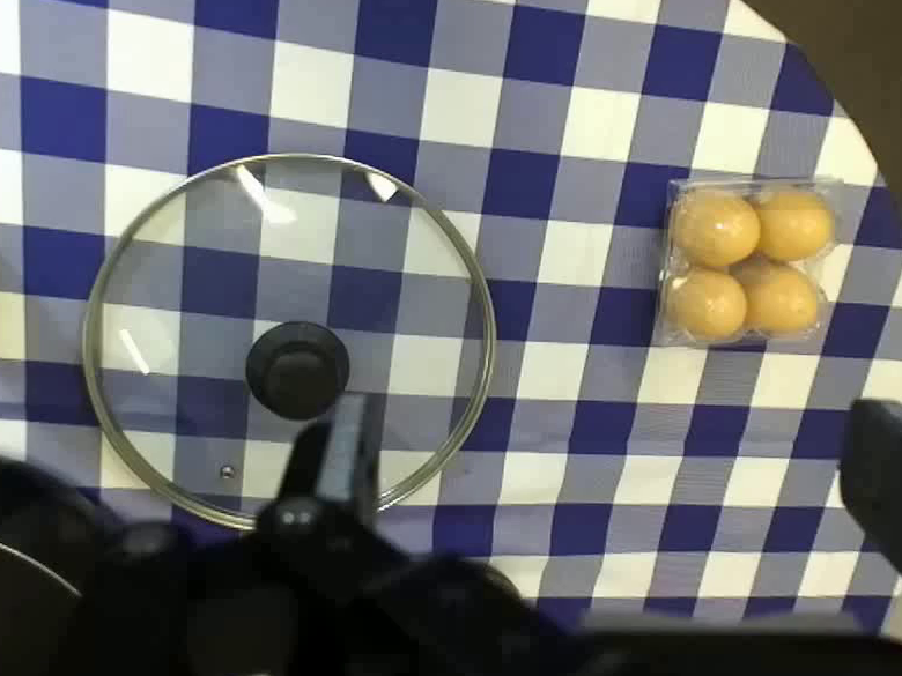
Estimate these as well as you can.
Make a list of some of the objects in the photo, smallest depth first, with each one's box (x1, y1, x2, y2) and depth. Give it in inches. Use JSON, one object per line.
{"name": "brown egg", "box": [672, 190, 760, 267], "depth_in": 18.8}
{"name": "brown egg", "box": [756, 186, 835, 261], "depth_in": 19.0}
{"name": "clear plastic egg carton", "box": [653, 178, 840, 347], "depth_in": 19.2}
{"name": "brown egg", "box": [668, 268, 747, 341], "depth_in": 19.3}
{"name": "brown egg", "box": [734, 261, 823, 337], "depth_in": 19.6}
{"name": "glass pot lid", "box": [82, 154, 496, 528], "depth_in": 20.0}

